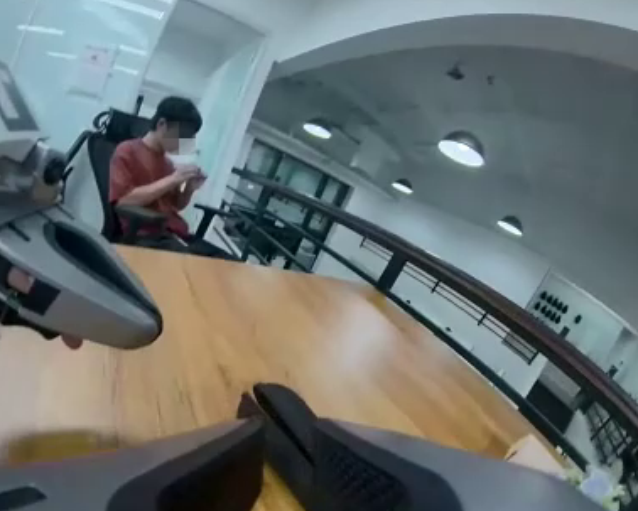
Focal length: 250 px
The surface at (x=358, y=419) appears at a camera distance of 31 centimetres.
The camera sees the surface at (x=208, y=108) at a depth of 266 centimetres.
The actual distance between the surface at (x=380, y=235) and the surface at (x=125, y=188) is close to 113 centimetres.
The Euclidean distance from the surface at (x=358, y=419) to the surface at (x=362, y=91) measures 476 centimetres.
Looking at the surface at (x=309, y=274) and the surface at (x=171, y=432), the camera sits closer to the surface at (x=171, y=432).
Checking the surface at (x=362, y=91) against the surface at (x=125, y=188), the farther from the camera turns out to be the surface at (x=362, y=91).
